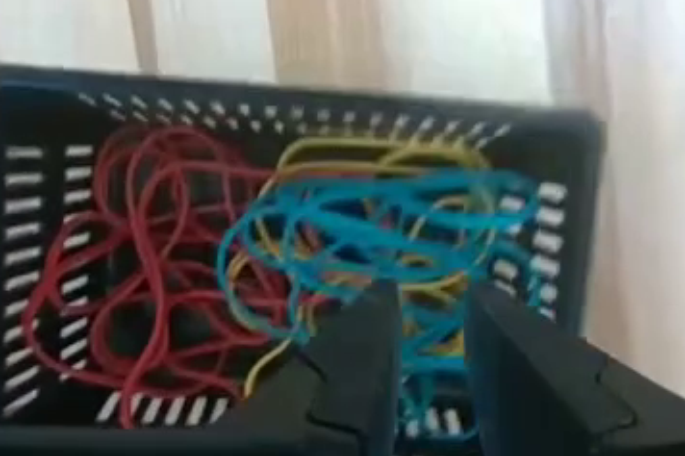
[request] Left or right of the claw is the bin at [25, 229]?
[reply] left
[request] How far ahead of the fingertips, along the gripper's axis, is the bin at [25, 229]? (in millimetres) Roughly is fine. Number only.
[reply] 60
